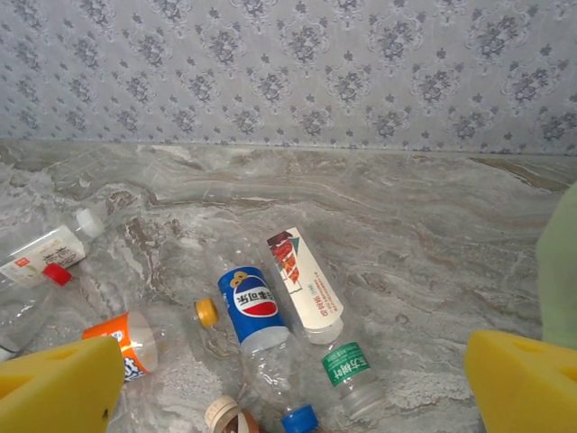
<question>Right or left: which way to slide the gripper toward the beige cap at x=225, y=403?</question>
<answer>Left</answer>
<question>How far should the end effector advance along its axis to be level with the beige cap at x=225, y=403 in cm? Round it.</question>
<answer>16 cm</answer>
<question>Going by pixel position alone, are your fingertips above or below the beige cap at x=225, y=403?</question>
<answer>Above</answer>
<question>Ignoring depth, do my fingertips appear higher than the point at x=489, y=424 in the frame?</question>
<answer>Yes</answer>
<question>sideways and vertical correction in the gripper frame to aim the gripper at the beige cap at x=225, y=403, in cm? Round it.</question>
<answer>6 cm to the left and 23 cm down</answer>
